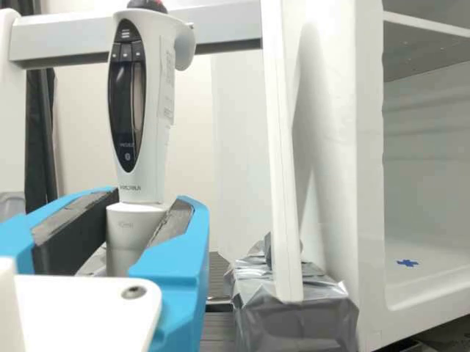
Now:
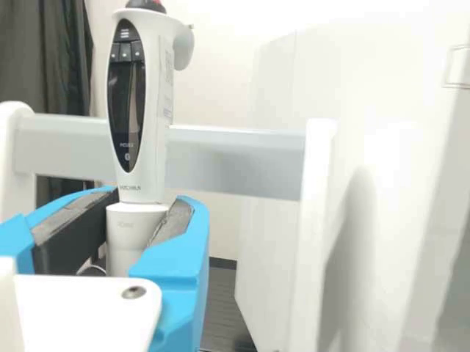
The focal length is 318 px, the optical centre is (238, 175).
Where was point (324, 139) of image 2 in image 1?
out of view
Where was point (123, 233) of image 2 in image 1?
moved
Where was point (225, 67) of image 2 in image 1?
[183, 82]
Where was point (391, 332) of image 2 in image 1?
[347, 124]
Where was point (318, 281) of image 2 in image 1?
[284, 89]
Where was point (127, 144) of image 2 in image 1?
moved
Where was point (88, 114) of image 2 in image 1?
[50, 138]
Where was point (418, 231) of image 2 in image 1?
[350, 30]
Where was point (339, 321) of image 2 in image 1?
[309, 163]
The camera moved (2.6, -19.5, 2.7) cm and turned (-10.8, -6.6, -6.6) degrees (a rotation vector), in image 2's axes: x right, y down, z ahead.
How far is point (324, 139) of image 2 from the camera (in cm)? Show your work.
Match in image 1: out of view, so can't triangulate
Depth by eye ~ 22.9 cm
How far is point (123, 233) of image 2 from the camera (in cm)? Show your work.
Match in image 1: it moved, so can't triangulate
Depth by eye ~ 12.1 cm
